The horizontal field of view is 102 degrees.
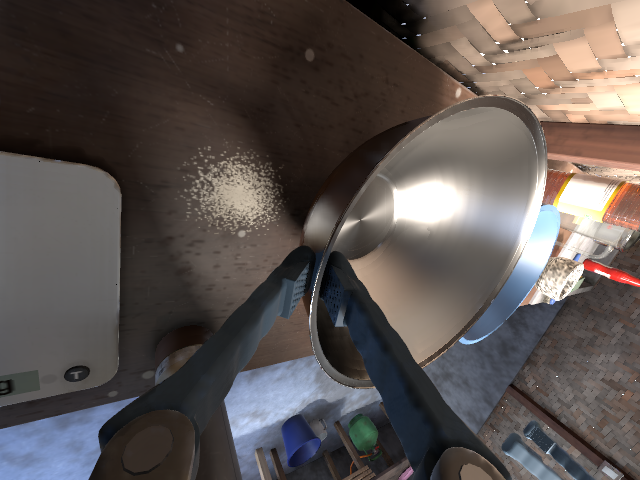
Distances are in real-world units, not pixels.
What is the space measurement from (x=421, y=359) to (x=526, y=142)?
23.0 cm

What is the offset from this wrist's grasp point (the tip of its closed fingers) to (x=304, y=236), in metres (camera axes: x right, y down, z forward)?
(-0.009, -0.022, 0.018)

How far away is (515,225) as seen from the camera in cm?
27.4

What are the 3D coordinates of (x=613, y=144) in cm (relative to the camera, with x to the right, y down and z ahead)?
(49.5, -16.1, 43.5)

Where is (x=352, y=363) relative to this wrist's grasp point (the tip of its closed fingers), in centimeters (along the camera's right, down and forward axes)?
(3.3, 9.7, 6.8)

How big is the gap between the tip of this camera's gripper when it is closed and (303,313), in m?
0.23

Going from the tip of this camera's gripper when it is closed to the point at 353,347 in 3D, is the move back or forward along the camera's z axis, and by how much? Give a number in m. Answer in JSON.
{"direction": "forward", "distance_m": 0.092}

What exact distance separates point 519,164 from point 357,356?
0.776 feet

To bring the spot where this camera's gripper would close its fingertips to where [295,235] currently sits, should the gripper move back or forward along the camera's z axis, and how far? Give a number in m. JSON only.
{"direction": "forward", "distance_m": 0.147}

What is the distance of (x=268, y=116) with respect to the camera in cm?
25.0

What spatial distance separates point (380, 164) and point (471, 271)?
0.799ft

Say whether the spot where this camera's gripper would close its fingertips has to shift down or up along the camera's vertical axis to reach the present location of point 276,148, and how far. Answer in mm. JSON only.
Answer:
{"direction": "up", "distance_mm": 114}

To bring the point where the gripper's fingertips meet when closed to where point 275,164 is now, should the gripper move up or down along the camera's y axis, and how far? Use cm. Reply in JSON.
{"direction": "up", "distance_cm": 10.0}

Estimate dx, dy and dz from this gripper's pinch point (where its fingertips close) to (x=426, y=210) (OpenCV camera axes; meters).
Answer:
(0.137, -0.057, 0.150)

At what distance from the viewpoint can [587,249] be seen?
1153 mm

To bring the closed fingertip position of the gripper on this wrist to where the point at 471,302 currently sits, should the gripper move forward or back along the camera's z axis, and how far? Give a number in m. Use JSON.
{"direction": "forward", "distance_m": 0.129}

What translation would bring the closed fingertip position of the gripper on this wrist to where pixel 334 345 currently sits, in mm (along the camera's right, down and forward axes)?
(16, 80, 69)

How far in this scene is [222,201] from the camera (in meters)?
0.26

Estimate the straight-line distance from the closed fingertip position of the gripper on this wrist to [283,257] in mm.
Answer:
157

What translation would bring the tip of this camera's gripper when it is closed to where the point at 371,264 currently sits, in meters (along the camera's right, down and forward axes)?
(0.071, 0.013, 0.168)
